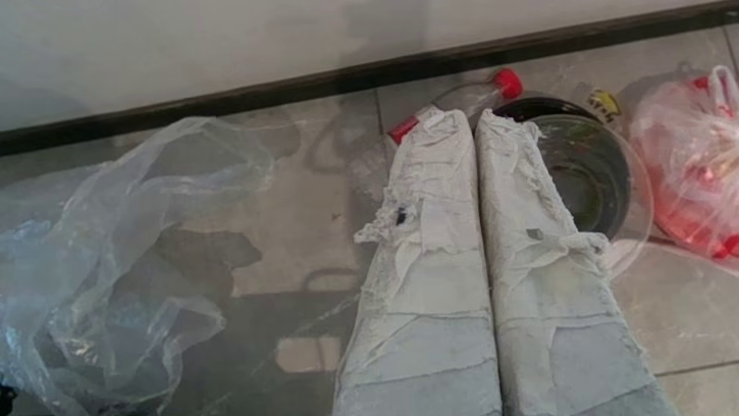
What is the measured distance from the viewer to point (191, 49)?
64.0cm

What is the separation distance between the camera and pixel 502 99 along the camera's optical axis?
714 mm

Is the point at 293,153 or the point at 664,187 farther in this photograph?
the point at 293,153

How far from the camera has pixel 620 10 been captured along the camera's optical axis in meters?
0.681

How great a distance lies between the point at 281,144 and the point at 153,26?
21.5cm

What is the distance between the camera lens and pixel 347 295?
0.719 metres

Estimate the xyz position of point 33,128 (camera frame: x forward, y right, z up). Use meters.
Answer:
(0.769, -0.380, 0.090)

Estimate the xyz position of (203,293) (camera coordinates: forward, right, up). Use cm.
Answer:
(74.2, -18.1, -9.3)

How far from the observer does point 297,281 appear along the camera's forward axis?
0.725 meters

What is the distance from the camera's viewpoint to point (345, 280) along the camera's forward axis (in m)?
0.719

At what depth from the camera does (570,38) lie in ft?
2.361

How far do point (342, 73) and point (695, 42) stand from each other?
40.5 centimetres

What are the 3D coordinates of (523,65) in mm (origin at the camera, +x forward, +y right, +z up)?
(743, 177, 163)

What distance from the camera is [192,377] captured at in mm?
723

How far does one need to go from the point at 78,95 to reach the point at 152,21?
0.175m

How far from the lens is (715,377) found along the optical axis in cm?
64.6

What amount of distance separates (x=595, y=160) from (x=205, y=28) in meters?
0.392

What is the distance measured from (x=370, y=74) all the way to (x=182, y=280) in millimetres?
305

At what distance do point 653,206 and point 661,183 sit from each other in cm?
2.4
